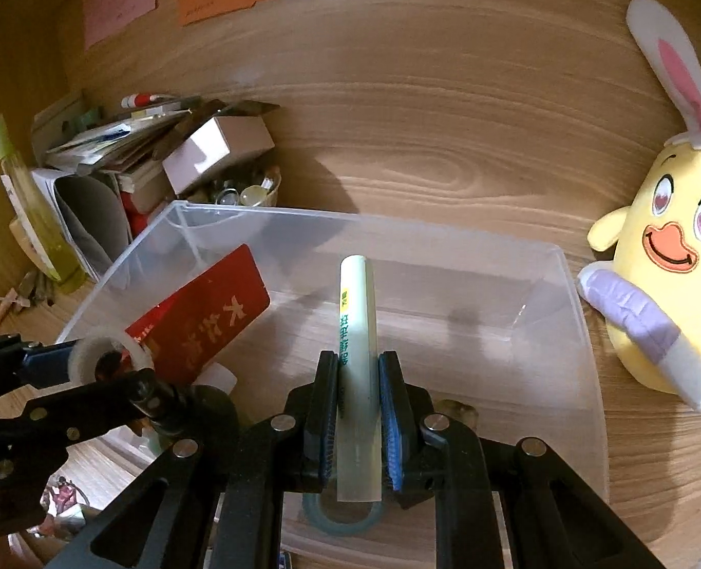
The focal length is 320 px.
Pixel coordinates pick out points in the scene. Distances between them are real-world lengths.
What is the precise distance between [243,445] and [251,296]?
147 mm

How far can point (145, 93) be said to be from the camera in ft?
0.823

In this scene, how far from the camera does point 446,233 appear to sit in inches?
6.55

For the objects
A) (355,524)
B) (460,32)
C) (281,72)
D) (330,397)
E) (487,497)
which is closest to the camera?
(487,497)

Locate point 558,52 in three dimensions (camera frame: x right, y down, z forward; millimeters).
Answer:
(147, -166, 142)

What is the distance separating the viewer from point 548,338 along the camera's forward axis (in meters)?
0.146

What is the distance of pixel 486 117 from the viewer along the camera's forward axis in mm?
201

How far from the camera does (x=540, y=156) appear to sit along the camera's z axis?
0.674ft

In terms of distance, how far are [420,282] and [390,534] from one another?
0.149 metres

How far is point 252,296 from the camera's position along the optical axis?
20.7cm

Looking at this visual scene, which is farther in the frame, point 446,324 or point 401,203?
point 401,203

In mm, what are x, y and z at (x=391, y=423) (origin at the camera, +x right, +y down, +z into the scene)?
(11, 38, 80)

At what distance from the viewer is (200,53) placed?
215 mm

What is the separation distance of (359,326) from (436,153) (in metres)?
0.179

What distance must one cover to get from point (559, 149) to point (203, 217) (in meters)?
0.274

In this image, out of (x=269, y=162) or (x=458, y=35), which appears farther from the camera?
(x=269, y=162)

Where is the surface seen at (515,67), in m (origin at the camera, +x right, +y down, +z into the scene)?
(0.118, -0.156, 0.166)

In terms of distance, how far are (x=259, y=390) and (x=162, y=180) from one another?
0.201m

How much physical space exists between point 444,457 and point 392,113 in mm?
238

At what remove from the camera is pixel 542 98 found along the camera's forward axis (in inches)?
6.81

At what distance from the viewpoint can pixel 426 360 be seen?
19.4cm

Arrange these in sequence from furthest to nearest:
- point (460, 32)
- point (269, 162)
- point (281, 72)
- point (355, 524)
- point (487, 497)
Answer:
point (269, 162), point (281, 72), point (460, 32), point (355, 524), point (487, 497)

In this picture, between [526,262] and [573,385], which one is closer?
[573,385]
